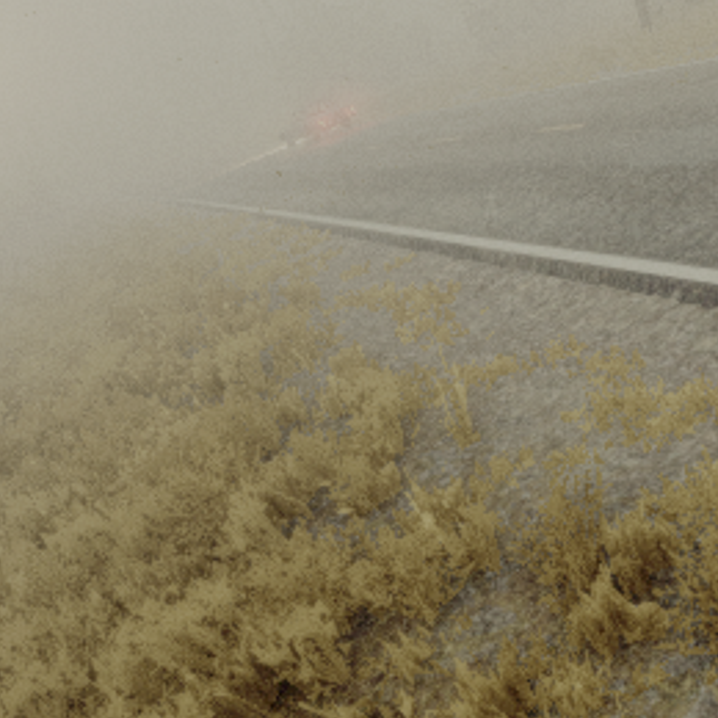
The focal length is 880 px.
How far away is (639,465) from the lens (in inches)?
200

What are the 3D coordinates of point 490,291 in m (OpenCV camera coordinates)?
(1.39, -0.72, 9.10)

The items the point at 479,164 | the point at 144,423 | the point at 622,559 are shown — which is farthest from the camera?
the point at 479,164

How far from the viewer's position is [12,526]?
892cm

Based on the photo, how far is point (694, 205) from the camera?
7942mm

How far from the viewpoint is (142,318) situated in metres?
14.0

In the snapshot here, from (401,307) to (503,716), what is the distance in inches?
243

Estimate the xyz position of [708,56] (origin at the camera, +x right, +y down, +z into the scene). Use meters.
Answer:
(7.07, -6.09, 16.30)

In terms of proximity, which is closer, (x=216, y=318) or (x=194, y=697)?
(x=194, y=697)

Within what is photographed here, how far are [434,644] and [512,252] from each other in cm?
562

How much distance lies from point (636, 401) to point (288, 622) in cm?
245

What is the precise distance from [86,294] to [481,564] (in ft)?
50.2

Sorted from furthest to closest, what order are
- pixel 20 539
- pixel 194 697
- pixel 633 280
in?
pixel 20 539 > pixel 633 280 > pixel 194 697

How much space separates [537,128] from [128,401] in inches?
340

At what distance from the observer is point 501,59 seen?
33771 mm

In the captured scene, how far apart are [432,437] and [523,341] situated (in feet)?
4.54

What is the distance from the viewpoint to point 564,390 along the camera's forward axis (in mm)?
6355

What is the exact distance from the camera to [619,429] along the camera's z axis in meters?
5.53

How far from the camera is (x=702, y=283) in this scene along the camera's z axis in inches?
257

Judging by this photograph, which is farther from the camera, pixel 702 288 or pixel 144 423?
pixel 144 423

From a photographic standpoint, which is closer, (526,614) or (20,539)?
(526,614)
